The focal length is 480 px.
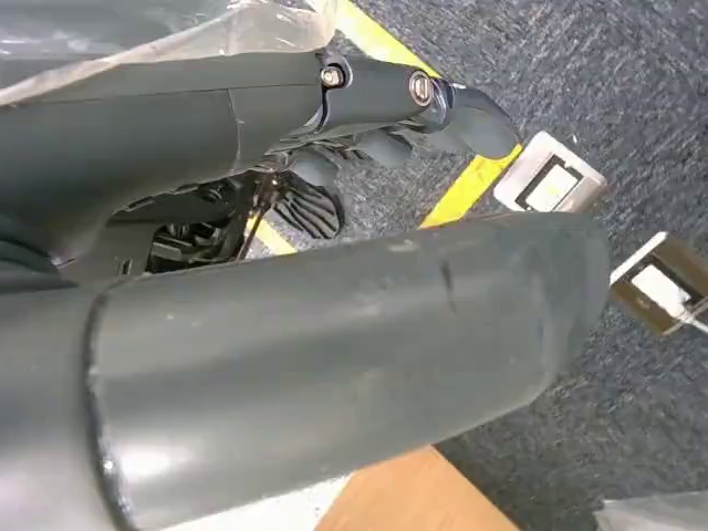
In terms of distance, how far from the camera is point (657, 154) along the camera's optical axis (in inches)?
24.38

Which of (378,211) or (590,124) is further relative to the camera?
(378,211)

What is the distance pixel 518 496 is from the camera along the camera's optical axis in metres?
0.993

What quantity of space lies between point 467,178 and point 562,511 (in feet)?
2.327

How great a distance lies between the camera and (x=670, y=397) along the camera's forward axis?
74.2cm

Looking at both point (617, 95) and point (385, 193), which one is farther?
point (385, 193)

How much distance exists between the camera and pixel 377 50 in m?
0.757

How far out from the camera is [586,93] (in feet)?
2.078

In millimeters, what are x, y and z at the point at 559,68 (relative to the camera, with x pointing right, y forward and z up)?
(279, 638, 269)

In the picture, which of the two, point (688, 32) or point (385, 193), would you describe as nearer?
point (688, 32)

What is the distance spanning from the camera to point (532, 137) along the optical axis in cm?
69.2

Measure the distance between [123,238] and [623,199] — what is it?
0.634 m

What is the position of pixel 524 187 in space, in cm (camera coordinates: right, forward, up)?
(26.1, 72.1, 11.9)

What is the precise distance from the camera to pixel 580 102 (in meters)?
0.641

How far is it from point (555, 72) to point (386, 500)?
2.614 ft

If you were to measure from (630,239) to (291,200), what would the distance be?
1.968 feet

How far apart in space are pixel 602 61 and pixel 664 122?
11.3cm

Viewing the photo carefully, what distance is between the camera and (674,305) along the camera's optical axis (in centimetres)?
68.1

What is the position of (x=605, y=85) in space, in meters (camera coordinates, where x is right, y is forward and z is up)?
(0.334, 0.618, 0.239)

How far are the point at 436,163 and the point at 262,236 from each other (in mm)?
439

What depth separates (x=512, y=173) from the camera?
723mm
